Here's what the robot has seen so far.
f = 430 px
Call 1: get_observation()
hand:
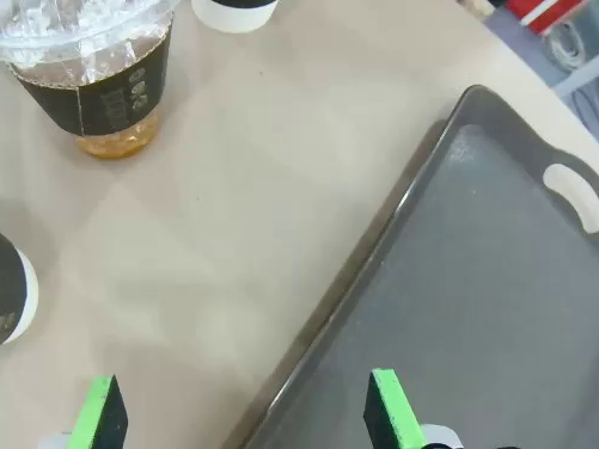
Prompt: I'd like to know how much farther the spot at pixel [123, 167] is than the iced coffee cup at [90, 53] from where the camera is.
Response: by 12.9 cm

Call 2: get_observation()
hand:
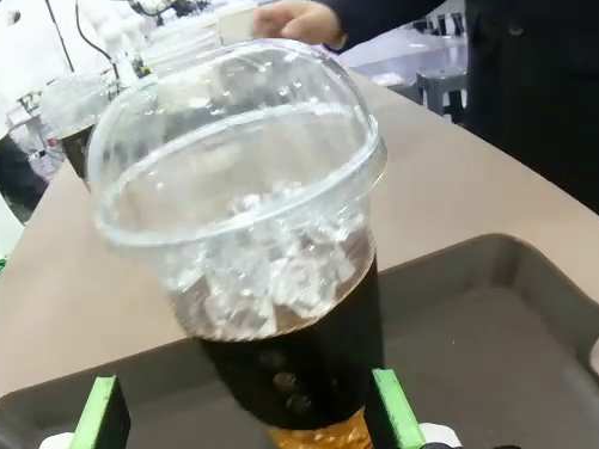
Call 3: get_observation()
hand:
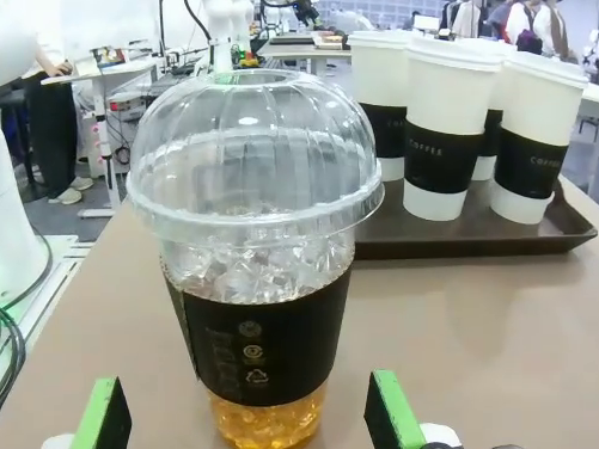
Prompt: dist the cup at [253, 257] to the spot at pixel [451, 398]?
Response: Somewhere around 17.6 cm.

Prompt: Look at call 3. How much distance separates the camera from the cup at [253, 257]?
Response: Maybe 12.6 cm.

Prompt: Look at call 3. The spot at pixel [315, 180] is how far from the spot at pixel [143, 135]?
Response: 5.8 cm

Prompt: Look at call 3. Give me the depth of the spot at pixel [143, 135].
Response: It's 13.4 cm away.

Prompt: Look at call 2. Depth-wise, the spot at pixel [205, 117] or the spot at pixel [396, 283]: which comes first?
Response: the spot at pixel [205, 117]

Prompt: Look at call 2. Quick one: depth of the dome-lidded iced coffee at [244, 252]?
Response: I'd say 10.8 cm.

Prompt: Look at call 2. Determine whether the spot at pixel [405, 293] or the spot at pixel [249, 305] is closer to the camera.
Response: The spot at pixel [249, 305], by the look of it.

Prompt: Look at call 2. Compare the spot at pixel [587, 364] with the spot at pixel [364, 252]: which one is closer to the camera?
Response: It looks like the spot at pixel [364, 252] is nearer.

